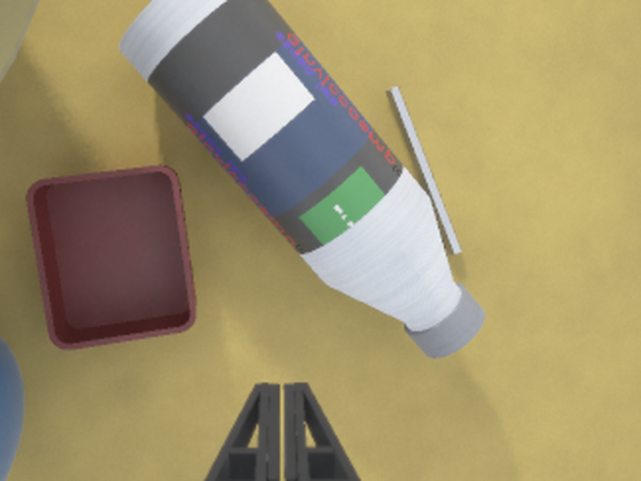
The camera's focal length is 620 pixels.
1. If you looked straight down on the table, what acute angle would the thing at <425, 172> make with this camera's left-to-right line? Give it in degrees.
67°
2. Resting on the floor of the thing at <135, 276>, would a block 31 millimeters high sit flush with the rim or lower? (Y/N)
N
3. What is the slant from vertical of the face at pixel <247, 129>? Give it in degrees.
62°
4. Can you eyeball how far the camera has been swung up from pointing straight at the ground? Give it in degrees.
14°
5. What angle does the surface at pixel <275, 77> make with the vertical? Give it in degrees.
77°
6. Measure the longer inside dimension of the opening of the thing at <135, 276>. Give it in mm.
60 millimeters
